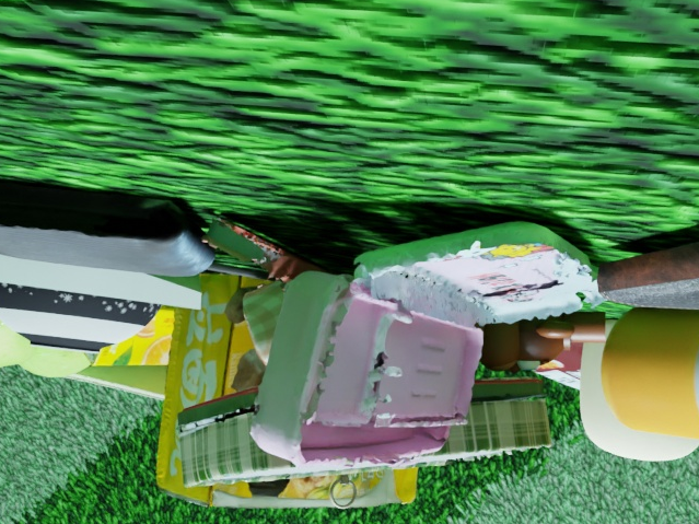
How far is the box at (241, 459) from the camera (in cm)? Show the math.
Opposite edges: (179, 442), (548, 416)
Actual size ≈ 22.0 cm
Size in the image = √((548 − 179)² + (442 − 416)²) = 370 px
Focal length ≈ 1000 px
Distance from the camera = focal length × actual size ÷ size in the image = 1000 × 22.0 ÷ 370 = 59.5 cm
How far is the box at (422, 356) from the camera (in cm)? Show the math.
Opposite edges: (266, 372), (602, 300)
Actual size ≈ 15.2 cm
Size in the image = √((602 − 266)² + (372 − 300)²) = 344 px
Distance from the camera = focal length × actual size ÷ size in the image = 1000 × 15.2 ÷ 344 = 44.2 cm
